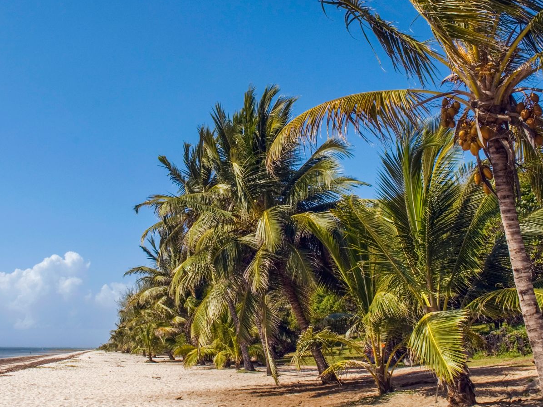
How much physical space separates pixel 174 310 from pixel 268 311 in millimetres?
17689

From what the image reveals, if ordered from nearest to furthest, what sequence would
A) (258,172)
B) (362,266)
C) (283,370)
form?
(362,266) → (258,172) → (283,370)

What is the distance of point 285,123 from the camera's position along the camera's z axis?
12520 mm

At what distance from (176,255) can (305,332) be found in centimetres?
1101

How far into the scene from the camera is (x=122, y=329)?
149 ft

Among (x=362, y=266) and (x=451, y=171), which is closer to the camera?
(x=451, y=171)

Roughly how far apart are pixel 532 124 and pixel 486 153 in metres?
0.56

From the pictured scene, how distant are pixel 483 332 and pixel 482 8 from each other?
62.7ft

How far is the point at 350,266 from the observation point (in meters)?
10.2

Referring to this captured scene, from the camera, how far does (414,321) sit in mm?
8386

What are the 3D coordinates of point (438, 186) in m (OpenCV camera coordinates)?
(2.60, -0.27, 7.80)

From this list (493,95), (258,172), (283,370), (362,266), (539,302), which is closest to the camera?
(493,95)

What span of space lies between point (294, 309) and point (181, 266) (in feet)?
10.4

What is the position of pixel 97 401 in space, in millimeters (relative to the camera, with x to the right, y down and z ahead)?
(-4144, 4695, 11277)

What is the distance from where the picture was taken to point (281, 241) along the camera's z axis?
1087cm

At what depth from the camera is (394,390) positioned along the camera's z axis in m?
10.4

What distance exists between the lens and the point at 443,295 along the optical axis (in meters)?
7.73

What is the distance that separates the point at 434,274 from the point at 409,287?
0.42 meters

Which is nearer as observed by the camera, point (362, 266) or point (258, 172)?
point (362, 266)

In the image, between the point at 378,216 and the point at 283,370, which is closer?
the point at 378,216

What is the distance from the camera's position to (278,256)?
37.7 feet

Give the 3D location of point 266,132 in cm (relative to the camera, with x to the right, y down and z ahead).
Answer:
(-16, -189, 1269)

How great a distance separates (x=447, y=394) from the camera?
7799 millimetres
